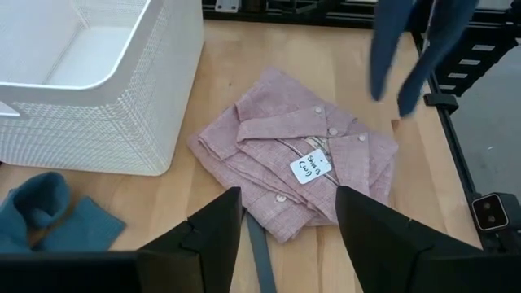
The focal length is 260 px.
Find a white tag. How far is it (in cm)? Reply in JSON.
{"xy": [312, 166], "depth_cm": 36.7}
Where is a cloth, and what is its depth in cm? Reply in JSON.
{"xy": [247, 146], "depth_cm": 37.4}
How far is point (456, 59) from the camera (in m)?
0.638
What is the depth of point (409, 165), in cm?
42.5
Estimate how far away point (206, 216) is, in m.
0.077
